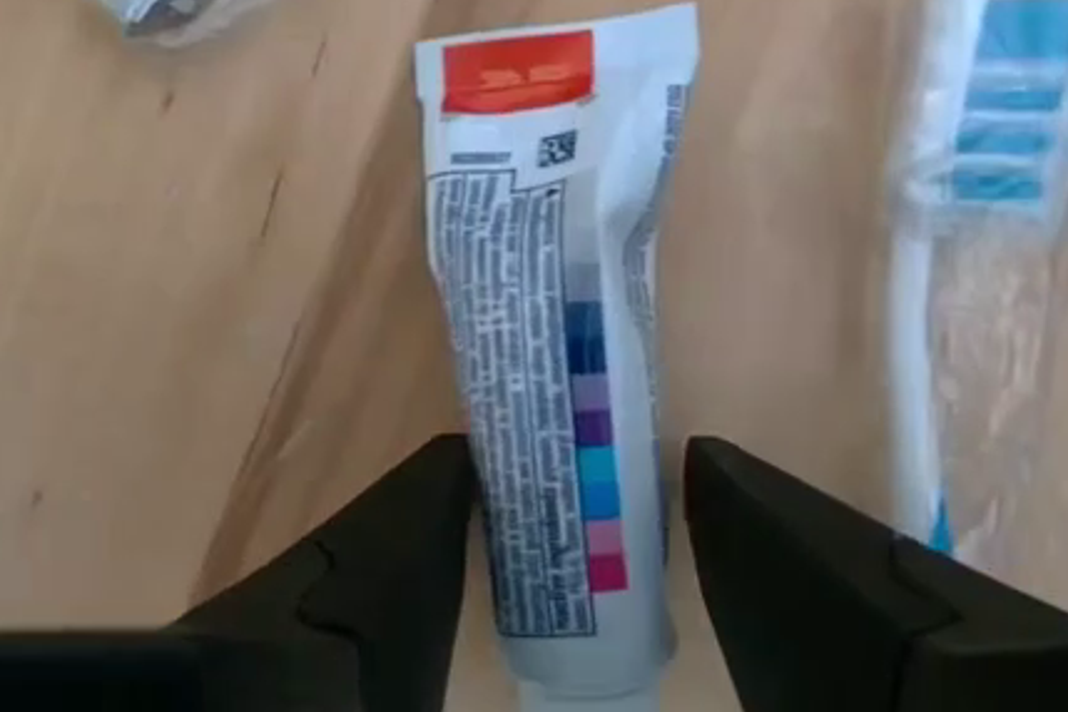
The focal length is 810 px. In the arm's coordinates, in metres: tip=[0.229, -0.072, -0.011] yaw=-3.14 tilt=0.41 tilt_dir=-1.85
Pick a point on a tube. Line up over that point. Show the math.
Tube: at (548, 332)
Where the gripper would land: (581, 479)
Error right in the picture ~ -0.007 m
Error up in the picture ~ 0.019 m
Picture right, in the arm's axes = (cos(yaw), sin(yaw)) = (cos(-3.14), sin(-3.14)) = (-1.000, -0.002)
Picture up, in the arm's axes = (-sin(yaw), cos(yaw)) = (0.002, -1.000)
Move = error right * picture right + error up * picture up = -0.007 * (-1.000, -0.002) + 0.019 * (0.002, -1.000) = (0.007, -0.019) m
Target = tip + move = (0.229, -0.072) + (0.007, -0.019) = (0.236, -0.091) m
Distance to move = sqrt(0.007**2 + (-0.019)**2) = 0.02025 m
Already lined up (within 0.02 m)? 0.02025 >= 0.02, so no
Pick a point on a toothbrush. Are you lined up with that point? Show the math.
Toothbrush: at (1011, 108)
Where the gripper would land: (581, 479)
Error right in the picture ~ 0.054 m
Error up in the picture ~ 0.049 m
Picture right, in the arm's axes = (cos(yaw), sin(yaw)) = (cos(-3.14), sin(-3.14)) = (-1.000, -0.002)
Picture up, in the arm's axes = (-sin(yaw), cos(yaw)) = (0.002, -1.000)
Move = error right * picture right + error up * picture up = 0.054 * (-1.000, -0.002) + 0.049 * (0.002, -1.000) = (-0.054, -0.049) m
Target = tip + move = (0.229, -0.072) + (-0.054, -0.049) = (0.175, -0.121) m
Distance to move = sqrt((-0.054)**2 + (-0.049)**2) = 0.073 m
Lined up (within 0.02 m)? 0.073 >= 0.02, so no
